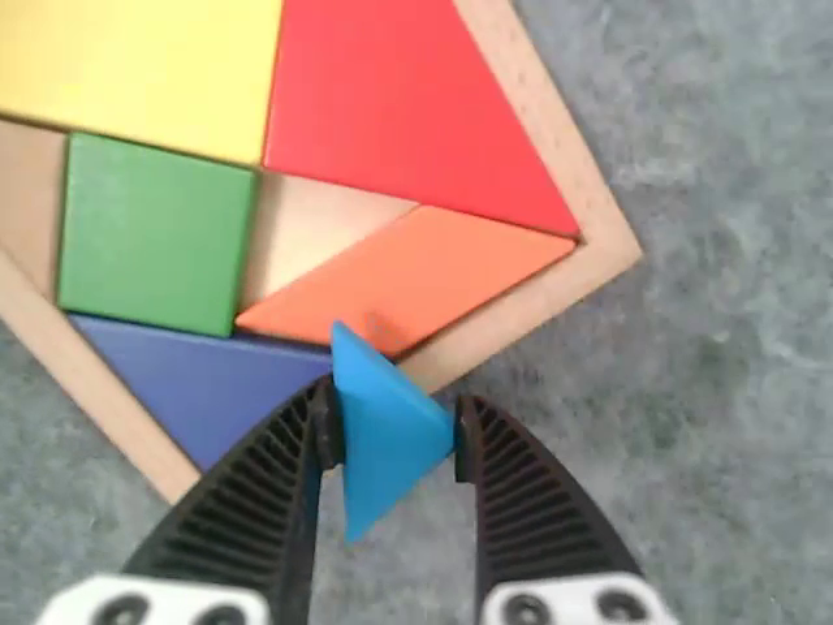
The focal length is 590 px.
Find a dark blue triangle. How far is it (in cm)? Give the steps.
Location: (195, 378)
Opposite edges: (186, 453), (200, 336)
Size in pixels = √((200 - 186)² + (453 - 336)²) = 118 px
Real size ≈ 2.7 cm
Depth = focal length · real size / size in pixels = 590 · 2.7 / 118 = 13.5 cm
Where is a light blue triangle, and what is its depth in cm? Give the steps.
Location: (383, 431)
Opposite edges: (343, 431), (452, 423)
Size in pixels = √((452 - 343)² + (431 - 423)²) = 109 px
Real size ≈ 2.3 cm
Depth = focal length · real size / size in pixels = 590 · 2.3 / 109 = 12.4 cm
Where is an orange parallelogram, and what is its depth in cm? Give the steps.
Location: (418, 280)
Opposite edges: (374, 230), (435, 332)
Size in pixels = √((435 - 374)² + (332 - 230)²) = 119 px
Real size ≈ 2.6 cm
Depth = focal length · real size / size in pixels = 590 · 2.6 / 119 = 12.9 cm
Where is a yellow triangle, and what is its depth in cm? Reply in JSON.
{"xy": [143, 64], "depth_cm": 11.1}
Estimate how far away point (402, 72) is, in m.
0.116
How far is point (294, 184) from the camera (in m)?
0.126
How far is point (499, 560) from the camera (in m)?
0.083
